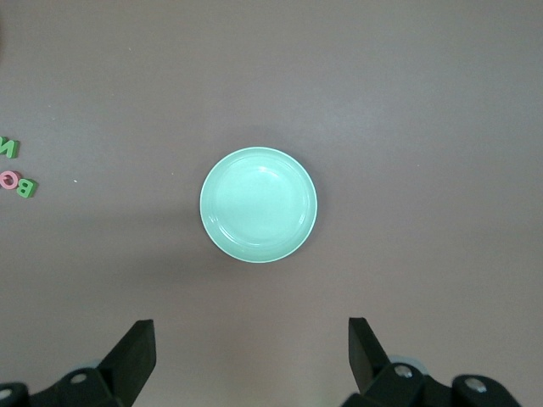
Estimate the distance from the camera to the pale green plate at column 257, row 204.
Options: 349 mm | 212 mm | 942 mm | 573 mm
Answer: 573 mm
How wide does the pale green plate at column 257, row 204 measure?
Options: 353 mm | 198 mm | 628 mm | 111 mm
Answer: 198 mm
